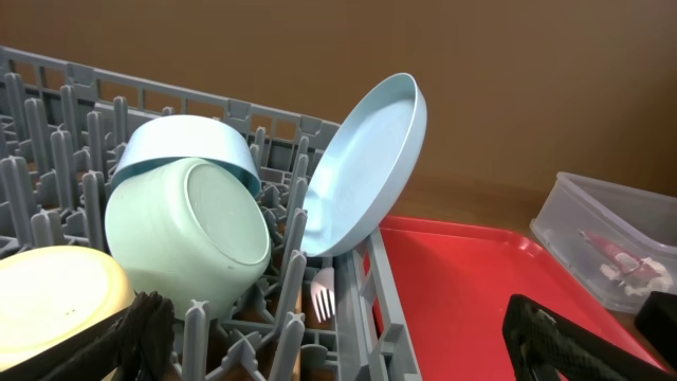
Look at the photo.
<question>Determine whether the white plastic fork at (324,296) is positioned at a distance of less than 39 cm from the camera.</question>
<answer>yes</answer>
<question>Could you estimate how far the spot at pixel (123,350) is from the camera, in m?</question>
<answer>approximately 0.07 m</answer>
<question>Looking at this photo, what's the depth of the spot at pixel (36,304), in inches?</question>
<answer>approximately 5 in</answer>
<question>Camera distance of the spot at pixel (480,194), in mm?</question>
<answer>approximately 641 mm</answer>
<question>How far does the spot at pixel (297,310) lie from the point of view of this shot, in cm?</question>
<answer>approximately 26 cm</answer>
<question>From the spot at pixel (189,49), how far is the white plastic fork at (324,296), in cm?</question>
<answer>approximately 44 cm</answer>
